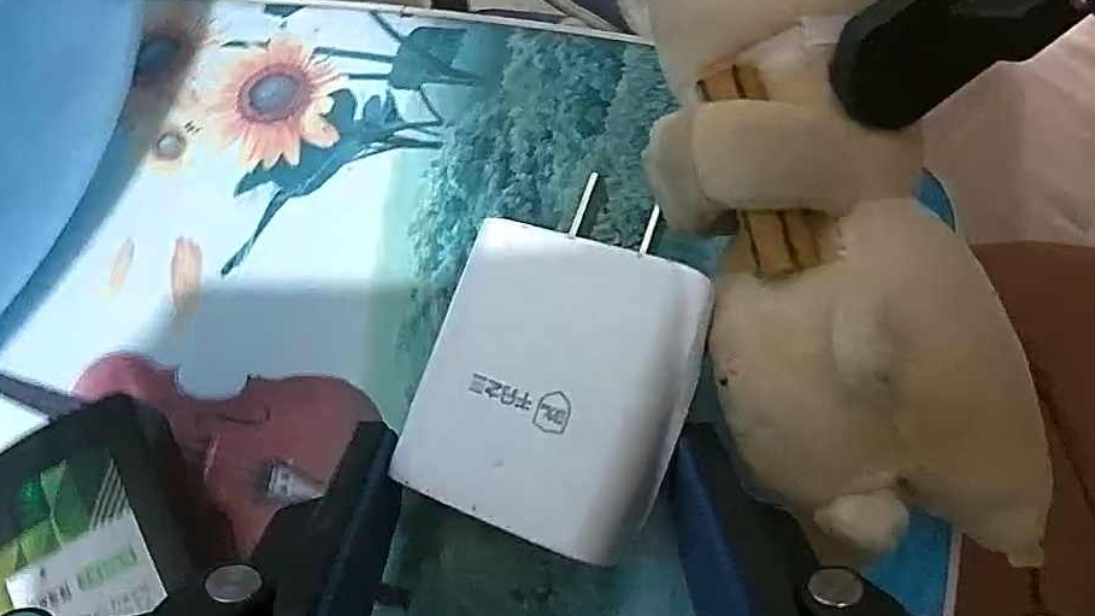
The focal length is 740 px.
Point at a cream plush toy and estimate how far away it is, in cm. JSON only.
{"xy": [839, 315], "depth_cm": 9.8}
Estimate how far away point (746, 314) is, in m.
0.106
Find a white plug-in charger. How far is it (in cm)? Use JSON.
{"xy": [561, 399], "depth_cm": 10.7}
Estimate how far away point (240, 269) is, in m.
0.163
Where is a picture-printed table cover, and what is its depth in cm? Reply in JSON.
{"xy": [525, 122], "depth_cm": 18.0}
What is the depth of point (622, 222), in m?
0.165
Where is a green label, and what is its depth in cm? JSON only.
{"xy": [68, 532], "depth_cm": 11.1}
